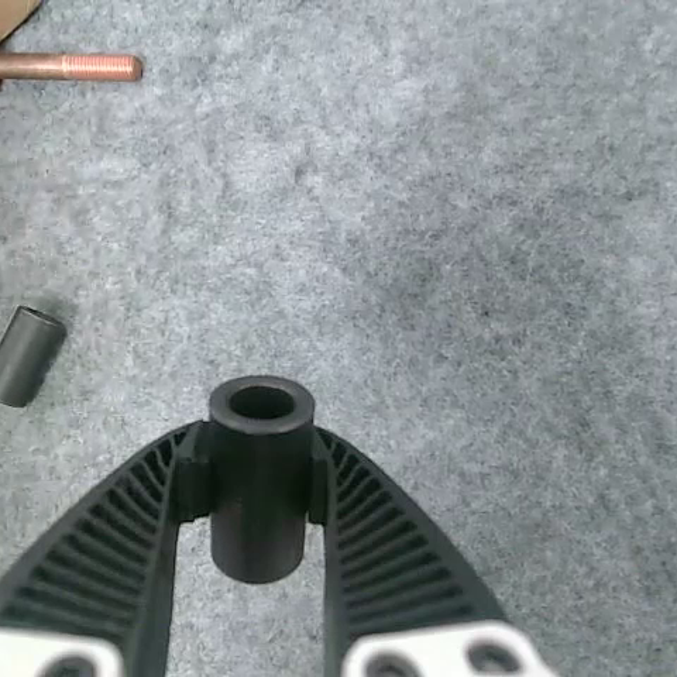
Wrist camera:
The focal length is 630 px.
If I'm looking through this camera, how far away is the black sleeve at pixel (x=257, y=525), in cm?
12.3 cm.
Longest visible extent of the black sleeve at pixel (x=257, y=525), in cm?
Maybe 4.3 cm.
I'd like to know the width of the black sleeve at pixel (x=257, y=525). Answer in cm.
Something like 2.0 cm.
